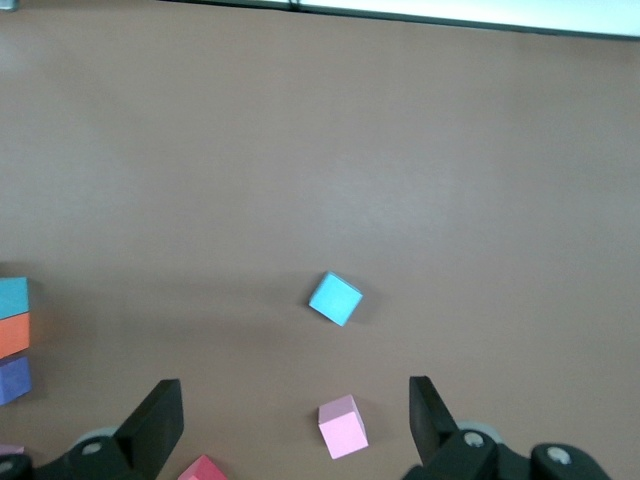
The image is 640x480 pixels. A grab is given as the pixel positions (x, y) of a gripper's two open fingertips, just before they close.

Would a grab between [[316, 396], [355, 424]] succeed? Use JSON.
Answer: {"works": false, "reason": "finger_hits_object"}

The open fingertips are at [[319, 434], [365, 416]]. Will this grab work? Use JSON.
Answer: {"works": true}

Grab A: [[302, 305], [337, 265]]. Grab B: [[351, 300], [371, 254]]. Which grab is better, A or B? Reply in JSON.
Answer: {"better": "A", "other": "finger_hits_object"}

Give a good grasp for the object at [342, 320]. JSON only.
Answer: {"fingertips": [[313, 281], [356, 310]]}

